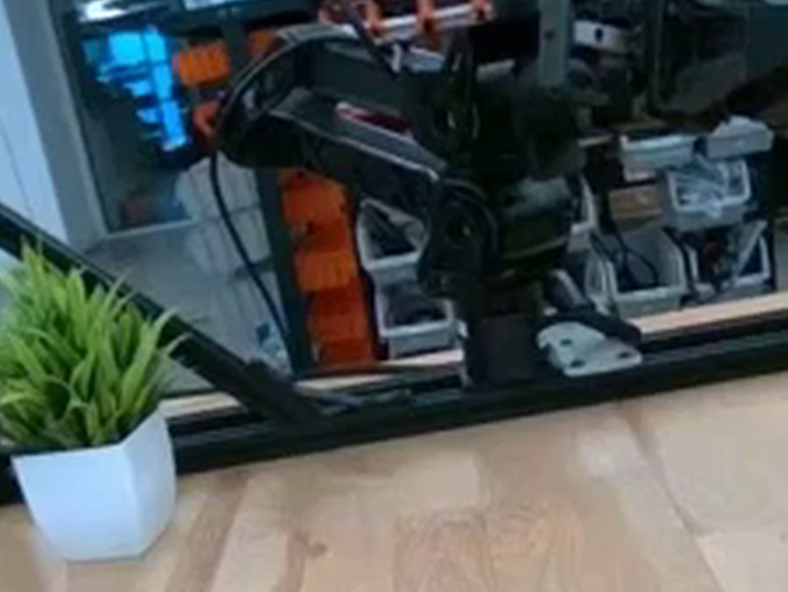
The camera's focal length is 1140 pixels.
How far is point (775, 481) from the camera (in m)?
0.563
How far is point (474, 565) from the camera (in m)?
0.538
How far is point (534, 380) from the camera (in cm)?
72.4
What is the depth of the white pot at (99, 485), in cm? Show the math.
Physical size ≈ 7.7 cm
Opposite edges: (34, 518), (172, 478)
Size in the image = √((172 − 34)² + (518 − 478)²) = 144 px
Distance = focal length × physical size ÷ size in the image = 1140 × 7.7 ÷ 144 = 61.0 cm
